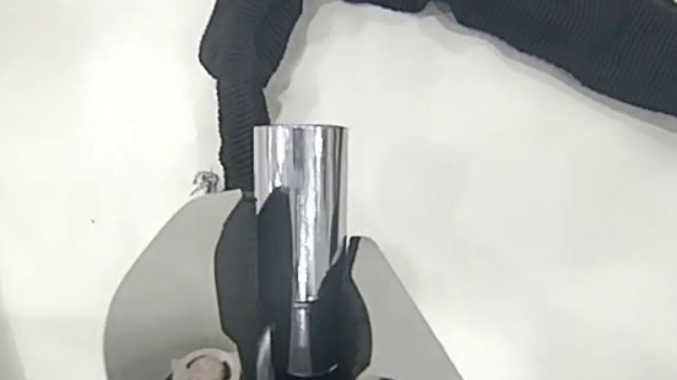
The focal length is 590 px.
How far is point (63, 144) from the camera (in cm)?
15.6
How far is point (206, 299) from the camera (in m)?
0.100
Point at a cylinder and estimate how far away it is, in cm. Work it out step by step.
Position in the image: (302, 171)
Endpoints: (300, 125), (300, 376)
Size in the image = 376 − 125 = 251 px
True size ≈ 5.0 cm
Distance from the camera = focal length × true size ÷ size in the image = 590 × 5.0 ÷ 251 = 11.8 cm
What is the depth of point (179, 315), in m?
0.099
